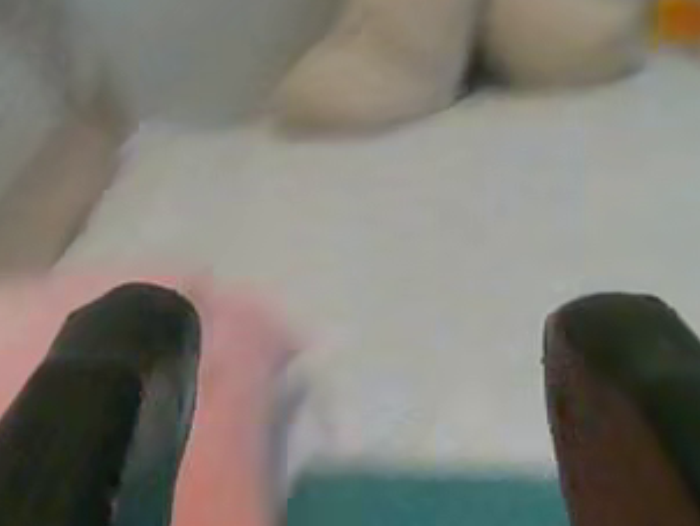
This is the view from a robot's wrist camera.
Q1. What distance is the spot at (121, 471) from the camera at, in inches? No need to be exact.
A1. 3 in

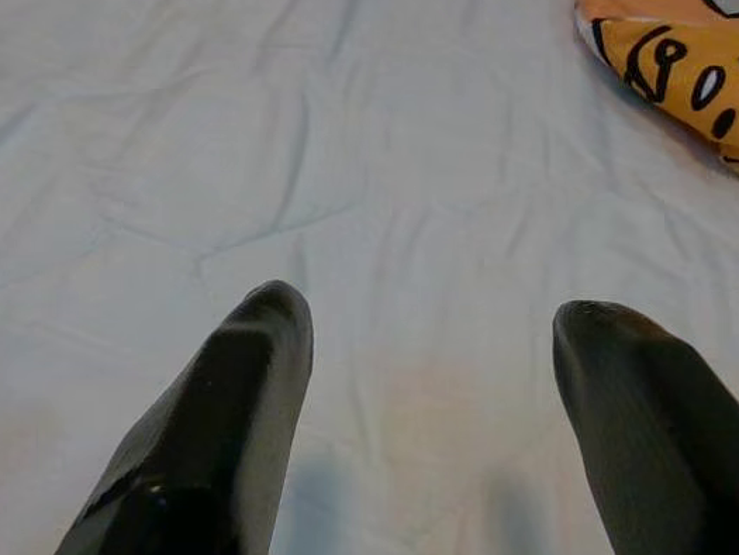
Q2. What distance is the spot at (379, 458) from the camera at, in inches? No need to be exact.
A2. 8 in

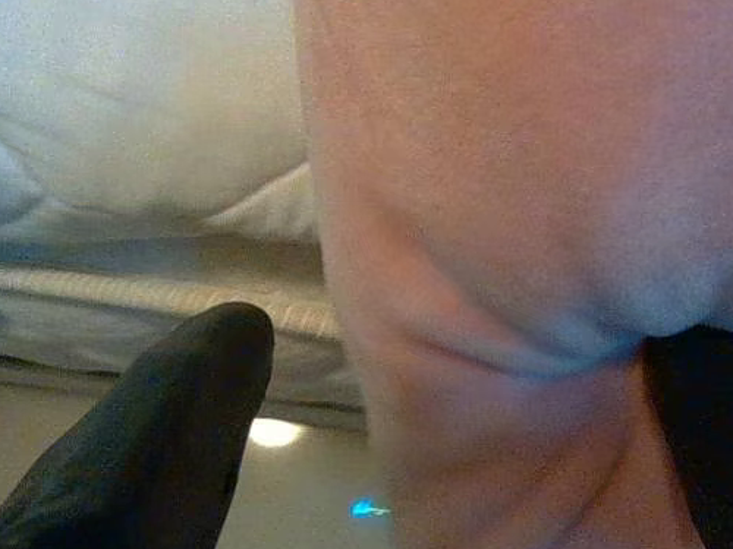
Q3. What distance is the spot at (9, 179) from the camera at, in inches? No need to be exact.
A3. 7 in

